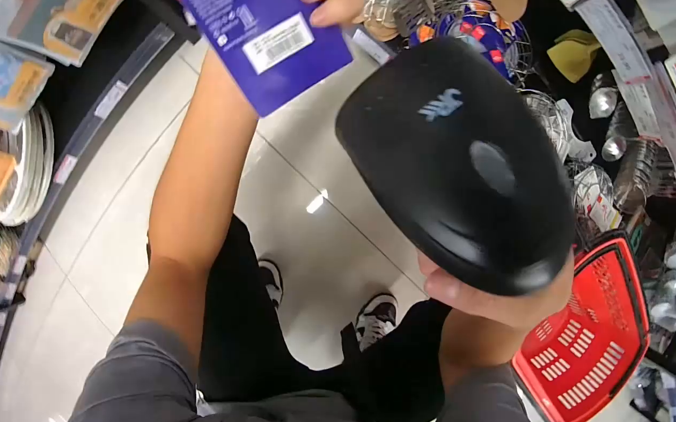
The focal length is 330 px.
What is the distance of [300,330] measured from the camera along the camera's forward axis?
0.771 metres

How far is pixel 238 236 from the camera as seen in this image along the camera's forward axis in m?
0.478

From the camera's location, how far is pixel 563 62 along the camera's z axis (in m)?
0.531

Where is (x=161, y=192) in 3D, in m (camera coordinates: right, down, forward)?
(-0.160, -0.015, 0.269)

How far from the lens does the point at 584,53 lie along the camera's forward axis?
0.476 meters

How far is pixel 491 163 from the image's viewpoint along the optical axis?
0.091 m

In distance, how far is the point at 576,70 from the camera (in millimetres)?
524

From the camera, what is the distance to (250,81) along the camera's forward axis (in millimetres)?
185

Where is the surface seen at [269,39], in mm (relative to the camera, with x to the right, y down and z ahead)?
(-40, -101, 173)

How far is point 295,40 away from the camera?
18.0cm

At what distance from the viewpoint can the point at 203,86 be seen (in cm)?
23.1
